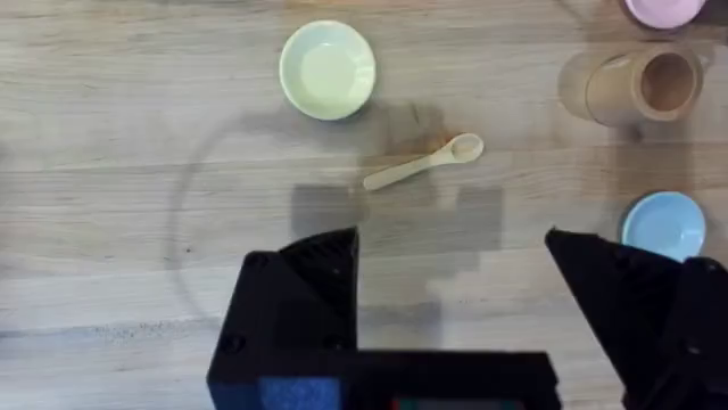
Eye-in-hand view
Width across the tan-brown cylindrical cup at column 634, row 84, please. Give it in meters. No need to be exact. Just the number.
0.06
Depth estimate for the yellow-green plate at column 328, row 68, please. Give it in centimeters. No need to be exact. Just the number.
35
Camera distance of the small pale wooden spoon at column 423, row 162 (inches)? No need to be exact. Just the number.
14
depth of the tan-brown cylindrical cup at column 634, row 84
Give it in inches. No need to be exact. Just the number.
13
